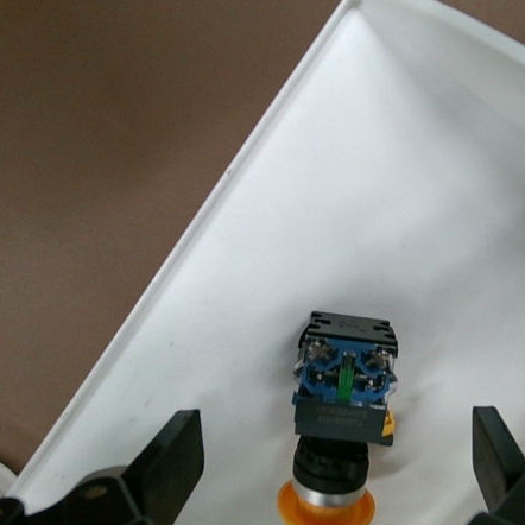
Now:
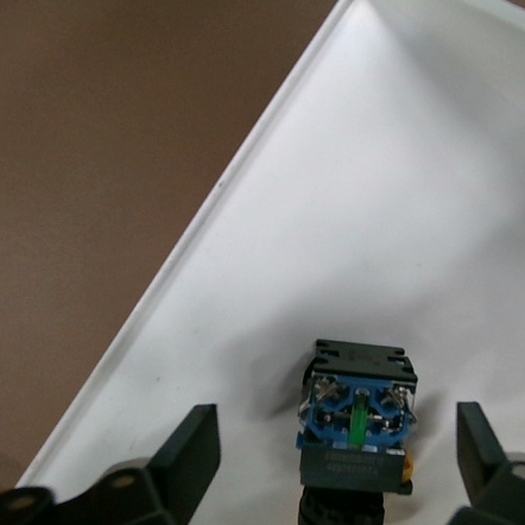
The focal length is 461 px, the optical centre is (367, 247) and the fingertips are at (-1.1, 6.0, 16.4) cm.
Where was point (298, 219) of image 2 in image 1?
[298, 205]
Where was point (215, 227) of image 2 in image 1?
[224, 210]
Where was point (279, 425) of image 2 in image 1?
[277, 382]
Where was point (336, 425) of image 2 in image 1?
[327, 382]
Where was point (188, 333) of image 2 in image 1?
[198, 303]
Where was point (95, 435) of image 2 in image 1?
[116, 393]
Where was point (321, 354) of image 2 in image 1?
[314, 322]
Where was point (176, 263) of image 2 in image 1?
[189, 241]
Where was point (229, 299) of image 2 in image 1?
[236, 274]
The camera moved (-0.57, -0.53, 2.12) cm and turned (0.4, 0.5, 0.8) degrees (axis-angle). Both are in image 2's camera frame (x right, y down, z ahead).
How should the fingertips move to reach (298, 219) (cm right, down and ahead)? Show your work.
Match in image 1: (298, 205)
Lens distortion: small
Without the rotation = (298, 205) rotated by (-0.4, -0.5, -0.8) degrees = (293, 209)
Shift in y = 209 - 219 = -10 px
Pixels from centre = 209 - 247 = -38 px
Depth = (focal length × move down - pixels from centre × move ahead) / shift = (461 × (-0.53) - (-38) × 2.12) / (-10) = (-244.33 - (-80.56)) / (-10) = -163.77 / (-10) = 16.4 cm
Right of the camera = (x - centre x) × depth / focal length = (298 - 367) × 16.4 / 461 = -2.5 cm
Down from the camera = (y - centre y) × depth / focal length = (219 - 247) × 16.4 / 461 = -1.0 cm
Offset = (right, down, depth) - fingertips = (-2.5, -1.0, 16.4) - (-1.1, 6.0, 16.4) = (-1.4, -7.0, 0.0) cm
Between the fingers? no
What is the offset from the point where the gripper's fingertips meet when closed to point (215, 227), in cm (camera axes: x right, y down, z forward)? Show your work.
Match in image 1: (224, 210)
Lens distortion: small
Without the rotation = (224, 210) rotated by (-0.4, -0.5, -0.8) degrees = (219, 215)
Shift in y = 215 - 227 = -12 px
Pixels from centre = 215 - 247 = -32 px
Depth = (focal length × move down - pixels from centre × move ahead) / shift = (461 × (-0.53) - (-32) × 2.12) / (-12) = (-244.33 - (-67.84)) / (-12) = -176.49 / (-12) = 14.7 cm
Right of the camera = (x - centre x) × depth / focal length = (215 - 367) × 14.7 / 461 = -4.8 cm
Down from the camera = (y - centre y) × depth / focal length = (227 - 247) × 14.7 / 461 = -0.6 cm
Offset = (right, down, depth) - fingertips = (-4.8, -0.6, 14.7) - (-1.1, 6.0, 16.4) = (-3.7, -6.6, -1.7) cm
Between the fingers? no
